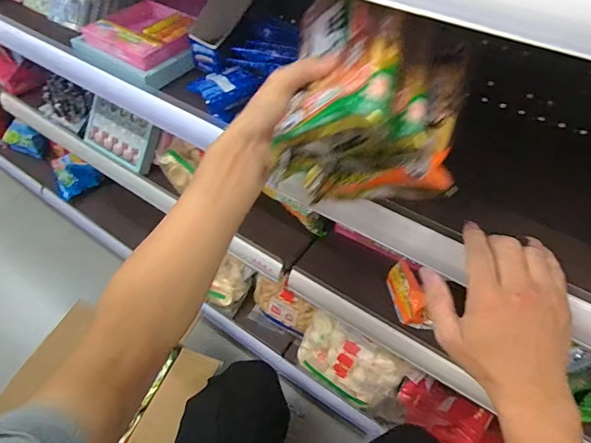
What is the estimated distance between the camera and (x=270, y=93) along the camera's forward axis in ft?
1.207

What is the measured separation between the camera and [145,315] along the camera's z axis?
361mm

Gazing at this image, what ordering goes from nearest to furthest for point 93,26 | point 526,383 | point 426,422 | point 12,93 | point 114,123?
point 526,383
point 93,26
point 426,422
point 114,123
point 12,93

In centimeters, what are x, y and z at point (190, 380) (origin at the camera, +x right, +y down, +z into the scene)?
(-20.1, 30.6, 78.3)

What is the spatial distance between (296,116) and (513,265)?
8.70 inches

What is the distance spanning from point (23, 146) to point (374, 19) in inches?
48.58

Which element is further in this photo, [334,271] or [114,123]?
[114,123]

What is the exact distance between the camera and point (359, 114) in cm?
28.2

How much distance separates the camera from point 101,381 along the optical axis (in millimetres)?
333

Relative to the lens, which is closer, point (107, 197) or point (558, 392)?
point (558, 392)

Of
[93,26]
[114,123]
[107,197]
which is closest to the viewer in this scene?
[93,26]

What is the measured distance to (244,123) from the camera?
0.379m

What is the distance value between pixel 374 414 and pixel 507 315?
554 millimetres

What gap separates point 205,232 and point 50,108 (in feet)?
2.339

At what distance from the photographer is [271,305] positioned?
913mm

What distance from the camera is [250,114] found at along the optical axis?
1.235 ft

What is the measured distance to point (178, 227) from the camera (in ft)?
1.254

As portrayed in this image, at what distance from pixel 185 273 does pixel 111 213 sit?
3.341 ft

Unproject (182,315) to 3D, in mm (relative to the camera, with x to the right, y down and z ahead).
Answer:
(-105, 88, 382)

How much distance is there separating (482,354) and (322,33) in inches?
12.02

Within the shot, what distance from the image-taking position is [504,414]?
12.42 inches

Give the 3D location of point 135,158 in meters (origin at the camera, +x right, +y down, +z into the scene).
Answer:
(-0.323, -0.128, 0.822)

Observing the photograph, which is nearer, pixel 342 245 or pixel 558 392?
pixel 558 392
